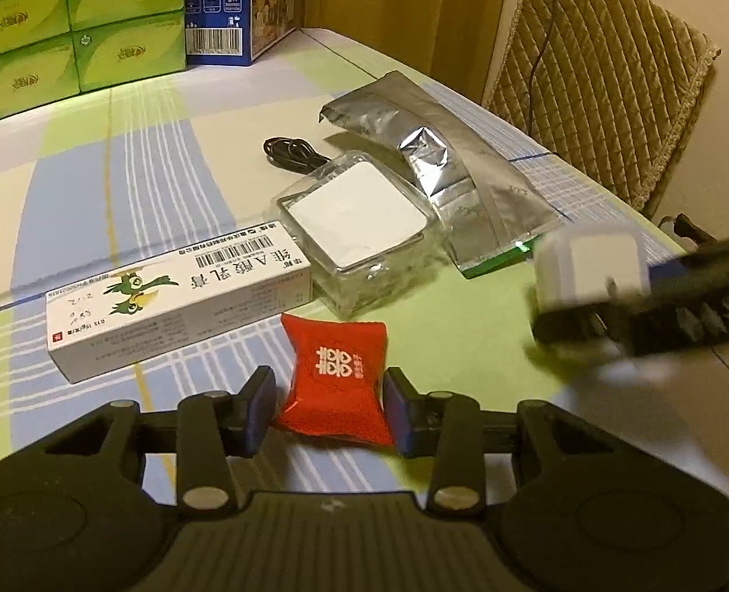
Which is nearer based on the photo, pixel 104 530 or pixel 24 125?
pixel 104 530

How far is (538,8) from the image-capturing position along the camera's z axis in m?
0.661

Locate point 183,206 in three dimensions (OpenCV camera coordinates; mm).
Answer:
(-114, -56, 252)

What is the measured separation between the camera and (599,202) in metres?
0.315

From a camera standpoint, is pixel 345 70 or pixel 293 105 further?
pixel 345 70

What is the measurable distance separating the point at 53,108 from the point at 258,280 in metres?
0.390

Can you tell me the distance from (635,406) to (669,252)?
164 mm

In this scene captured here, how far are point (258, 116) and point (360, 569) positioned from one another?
1.227ft

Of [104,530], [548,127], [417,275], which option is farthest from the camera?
[548,127]

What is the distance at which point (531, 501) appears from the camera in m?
0.059

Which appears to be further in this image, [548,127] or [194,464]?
[548,127]

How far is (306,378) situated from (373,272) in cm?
6.5

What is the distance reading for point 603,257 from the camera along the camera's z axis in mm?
161

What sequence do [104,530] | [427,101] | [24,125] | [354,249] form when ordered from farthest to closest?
1. [24,125]
2. [427,101]
3. [354,249]
4. [104,530]

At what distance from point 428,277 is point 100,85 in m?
0.432

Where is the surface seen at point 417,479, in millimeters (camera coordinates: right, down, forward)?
(21, 70, 154)

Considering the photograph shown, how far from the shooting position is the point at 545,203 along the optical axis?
249mm

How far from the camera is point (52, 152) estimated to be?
0.287 metres

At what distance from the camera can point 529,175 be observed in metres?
0.328

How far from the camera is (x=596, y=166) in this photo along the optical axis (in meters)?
0.694

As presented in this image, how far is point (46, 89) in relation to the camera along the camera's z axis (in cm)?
34.1

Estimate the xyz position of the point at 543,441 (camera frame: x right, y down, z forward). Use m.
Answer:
(0.036, 0.029, 0.078)

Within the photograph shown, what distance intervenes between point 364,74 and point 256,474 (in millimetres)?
450
